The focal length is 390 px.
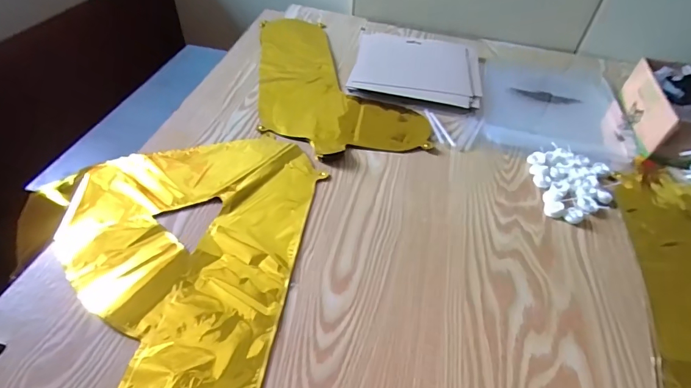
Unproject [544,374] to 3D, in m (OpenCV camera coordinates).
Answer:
(0.174, 0.157, 0.340)

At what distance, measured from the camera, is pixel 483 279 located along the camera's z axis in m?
0.404

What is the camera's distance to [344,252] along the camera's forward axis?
417 mm

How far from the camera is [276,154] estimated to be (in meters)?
0.517

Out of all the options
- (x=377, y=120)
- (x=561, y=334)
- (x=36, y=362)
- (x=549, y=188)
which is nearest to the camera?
(x=36, y=362)

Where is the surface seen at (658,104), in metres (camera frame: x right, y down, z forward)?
(0.447, -0.128, 0.557)

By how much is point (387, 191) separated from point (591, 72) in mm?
511

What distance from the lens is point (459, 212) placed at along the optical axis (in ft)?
1.539

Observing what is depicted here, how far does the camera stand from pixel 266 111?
583 mm

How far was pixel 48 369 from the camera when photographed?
31.9 cm

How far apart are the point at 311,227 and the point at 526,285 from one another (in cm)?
23.6

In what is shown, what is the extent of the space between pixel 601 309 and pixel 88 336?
1.581 feet

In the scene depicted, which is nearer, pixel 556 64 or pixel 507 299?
pixel 507 299

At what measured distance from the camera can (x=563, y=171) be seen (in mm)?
522

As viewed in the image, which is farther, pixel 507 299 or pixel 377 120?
pixel 377 120

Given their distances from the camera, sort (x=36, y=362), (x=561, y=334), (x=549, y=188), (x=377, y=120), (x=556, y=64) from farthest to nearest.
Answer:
(x=556, y=64) > (x=377, y=120) > (x=549, y=188) > (x=561, y=334) > (x=36, y=362)

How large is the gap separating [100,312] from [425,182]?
378mm

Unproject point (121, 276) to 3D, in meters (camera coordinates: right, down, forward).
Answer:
(-0.219, 0.080, 0.378)

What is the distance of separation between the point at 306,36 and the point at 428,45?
23.6cm

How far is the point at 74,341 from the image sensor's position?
1.099 feet

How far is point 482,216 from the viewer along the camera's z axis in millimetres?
467

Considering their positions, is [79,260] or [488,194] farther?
[488,194]

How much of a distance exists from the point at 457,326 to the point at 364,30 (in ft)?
2.117
